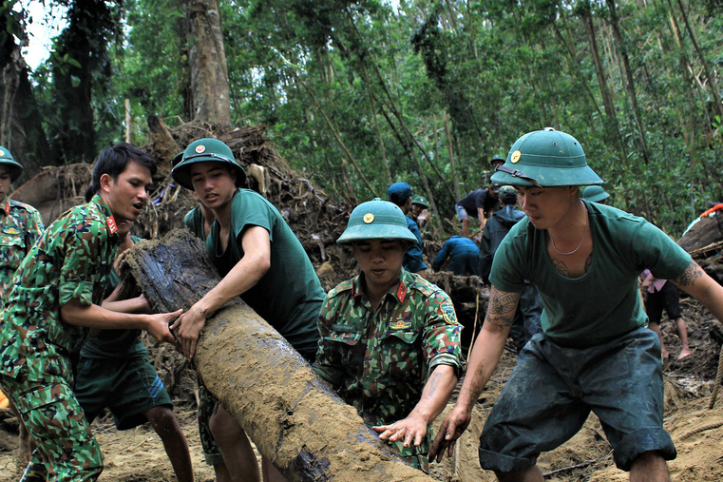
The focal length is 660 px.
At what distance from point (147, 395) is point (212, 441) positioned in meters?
0.45

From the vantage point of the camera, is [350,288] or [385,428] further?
[350,288]

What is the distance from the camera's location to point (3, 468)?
4735 millimetres

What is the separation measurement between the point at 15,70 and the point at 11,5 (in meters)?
0.99

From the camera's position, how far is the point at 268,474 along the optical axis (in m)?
3.26

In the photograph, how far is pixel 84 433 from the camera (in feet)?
9.72

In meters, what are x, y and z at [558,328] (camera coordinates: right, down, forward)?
(0.84, 0.38, 2.89)

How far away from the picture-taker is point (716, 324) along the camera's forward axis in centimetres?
662

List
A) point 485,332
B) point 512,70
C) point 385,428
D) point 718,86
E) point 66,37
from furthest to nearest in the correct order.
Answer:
point 718,86
point 512,70
point 66,37
point 485,332
point 385,428

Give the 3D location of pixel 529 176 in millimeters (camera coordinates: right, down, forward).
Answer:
(629, -242, 2531)

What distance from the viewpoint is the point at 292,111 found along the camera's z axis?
51.8 feet

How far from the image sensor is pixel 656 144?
43.4 feet

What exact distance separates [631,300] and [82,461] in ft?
8.20

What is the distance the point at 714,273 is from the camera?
9.20 m

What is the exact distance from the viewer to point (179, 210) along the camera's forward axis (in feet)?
23.1

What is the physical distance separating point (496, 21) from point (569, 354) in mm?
14171

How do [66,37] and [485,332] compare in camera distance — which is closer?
[485,332]

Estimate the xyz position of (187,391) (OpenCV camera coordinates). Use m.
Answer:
(-1.74, 1.50, 6.49)

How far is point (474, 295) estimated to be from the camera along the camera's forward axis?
7809mm

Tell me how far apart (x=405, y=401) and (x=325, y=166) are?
12.5m

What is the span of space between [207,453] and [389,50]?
46.8 ft

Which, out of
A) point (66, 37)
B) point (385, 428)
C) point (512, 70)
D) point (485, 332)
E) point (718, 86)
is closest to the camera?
point (385, 428)

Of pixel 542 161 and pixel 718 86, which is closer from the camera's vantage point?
pixel 542 161
